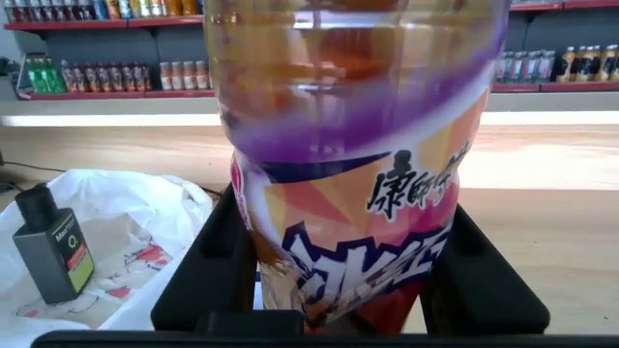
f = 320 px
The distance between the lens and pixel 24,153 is 68 cm.
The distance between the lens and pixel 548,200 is 52 cm.
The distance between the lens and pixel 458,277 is 7 cm.
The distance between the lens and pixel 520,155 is 54 cm.
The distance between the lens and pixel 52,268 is 36 cm.
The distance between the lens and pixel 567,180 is 55 cm.
